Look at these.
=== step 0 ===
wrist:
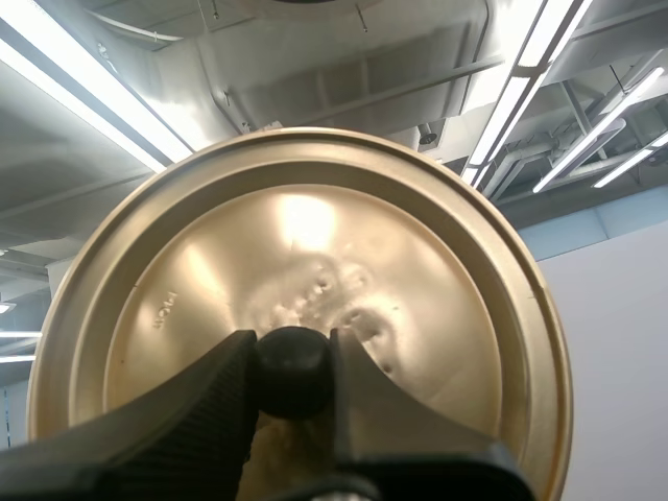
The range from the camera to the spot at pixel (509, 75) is 2.18 m.
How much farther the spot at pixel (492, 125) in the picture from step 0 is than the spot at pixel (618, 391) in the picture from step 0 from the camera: 2.22 m.
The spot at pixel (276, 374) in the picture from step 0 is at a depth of 0.12 m.
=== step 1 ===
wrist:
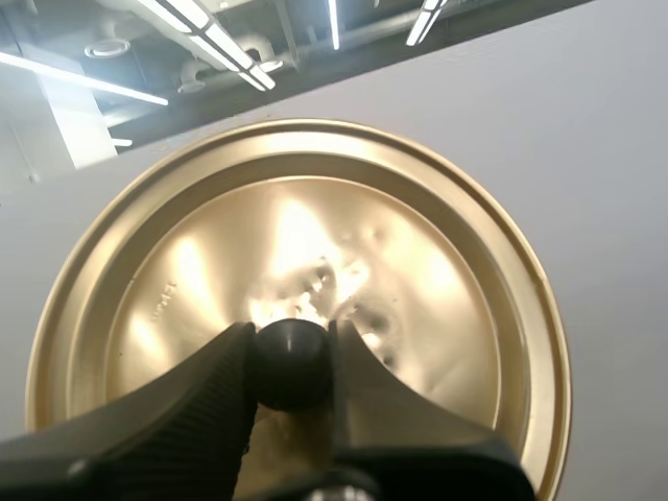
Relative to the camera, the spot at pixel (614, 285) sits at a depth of 0.40 m.
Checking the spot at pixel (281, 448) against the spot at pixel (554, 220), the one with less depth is the spot at pixel (281, 448).
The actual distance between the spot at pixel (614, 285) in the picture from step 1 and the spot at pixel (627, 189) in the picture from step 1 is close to 0.09 m.
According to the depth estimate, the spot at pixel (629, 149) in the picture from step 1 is 0.38 m from the camera.
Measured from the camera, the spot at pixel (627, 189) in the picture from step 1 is 0.38 m away.
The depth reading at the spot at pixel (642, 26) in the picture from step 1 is 0.36 m.
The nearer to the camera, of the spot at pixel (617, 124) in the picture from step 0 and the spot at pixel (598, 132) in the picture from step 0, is the spot at pixel (598, 132) in the picture from step 0.
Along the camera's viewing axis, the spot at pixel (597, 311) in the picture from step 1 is 0.40 m out.
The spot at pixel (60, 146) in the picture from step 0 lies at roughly 2.07 m from the camera.
